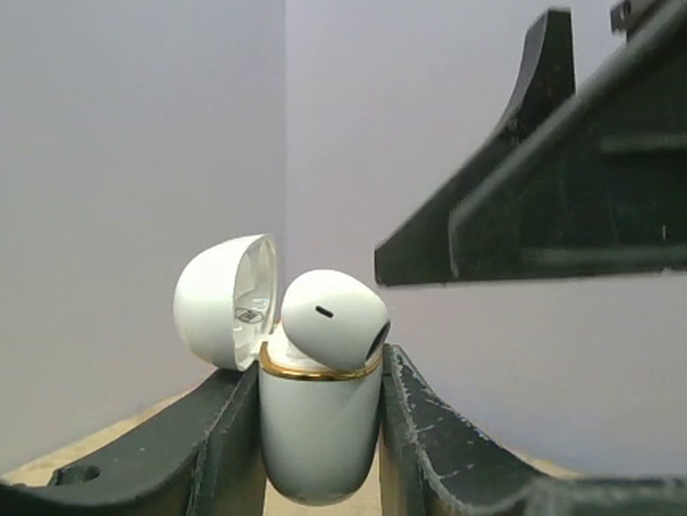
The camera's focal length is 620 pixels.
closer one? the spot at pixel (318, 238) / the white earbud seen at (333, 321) the white earbud seen at (333, 321)
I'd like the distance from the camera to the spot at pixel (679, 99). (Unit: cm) 11.6 cm
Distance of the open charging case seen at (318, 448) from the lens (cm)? 10.6 cm
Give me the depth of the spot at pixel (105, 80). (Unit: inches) 26.9 in
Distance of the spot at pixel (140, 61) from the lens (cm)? 71.2 cm
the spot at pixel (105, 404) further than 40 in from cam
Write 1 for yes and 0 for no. 0
